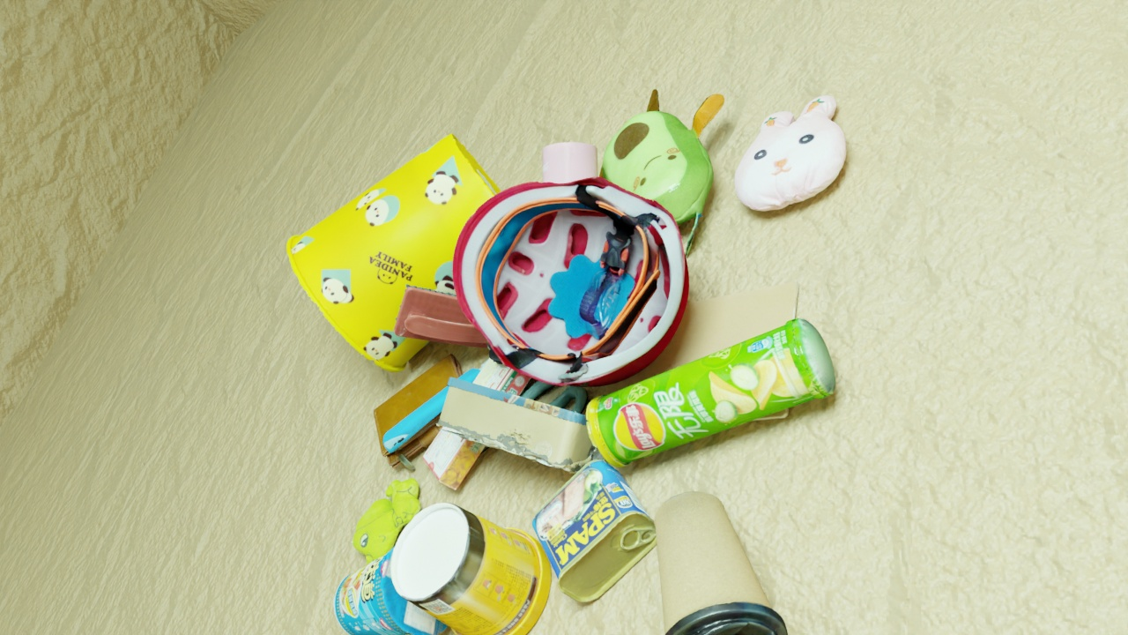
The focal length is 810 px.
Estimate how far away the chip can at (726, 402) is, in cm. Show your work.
Edges: (592, 445), (828, 350)
Actual size across the view: about 22.8 cm
Size in pixels = sqrt((828 - 592)^2 + (445 - 350)^2) = 254 px
Distance = focal length * actual size / size in pixels = 810 * 22.8 / 254 = 72.7 cm
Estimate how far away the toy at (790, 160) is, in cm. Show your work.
Edges: (733, 180), (845, 138)
Actual size across the view: about 12.7 cm
Size in pixels = sqrt((845 - 733)^2 + (180 - 138)^2) = 120 px
Distance = focal length * actual size / size in pixels = 810 * 12.7 / 120 = 85.7 cm
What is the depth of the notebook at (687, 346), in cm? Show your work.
Edges: (592, 392), (796, 312)
Actual size across the view: about 22.0 cm
Size in pixels = sqrt((796 - 592)^2 + (392 - 312)^2) = 219 px
Distance = focal length * actual size / size in pixels = 810 * 22.0 / 219 = 81.4 cm
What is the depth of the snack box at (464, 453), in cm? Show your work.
Edges: (509, 367), (436, 478)
Actual size across the view: about 15.4 cm
Size in pixels = sqrt((509 - 436)^2 + (478 - 367)^2) = 133 px
Distance = focal length * actual size / size in pixels = 810 * 15.4 / 133 = 93.8 cm
